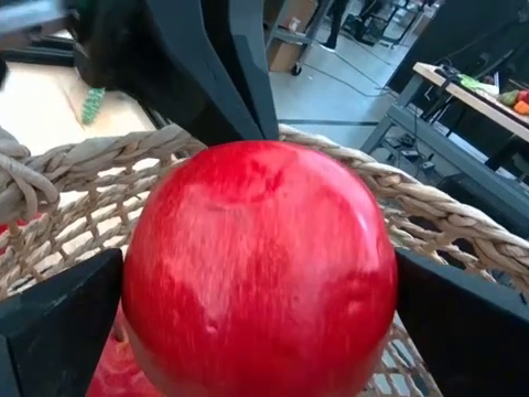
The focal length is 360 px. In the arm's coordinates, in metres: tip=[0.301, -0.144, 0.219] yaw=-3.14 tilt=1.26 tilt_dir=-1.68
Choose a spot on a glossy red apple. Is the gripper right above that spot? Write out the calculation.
Glossy red apple: pixel (259, 292)
Spot straight below the gripper: (253, 261)
Error right in the picture: about -0.007 m
Error up in the picture: about -0.023 m
Picture right, in the arm's axes = (cos(yaw), sin(yaw)) = (cos(-3.14), sin(-3.14)) = (-1.000, -0.002)
Picture up, in the arm's axes = (-sin(yaw), cos(yaw)) = (0.002, -1.000)
Move = error right * picture right + error up * picture up = -0.007 * (-1.000, -0.002) + (-0.023) * (0.002, -1.000) = (0.007, 0.023) m
Target = tip + move = (0.301, -0.144) + (0.007, 0.023) = (0.308, -0.121) m
Distance to move = sqrt(0.007^2 + 0.023^2) = 0.024 m
Lined up (within 0.02 m)? 0.024 >= 0.02, so no
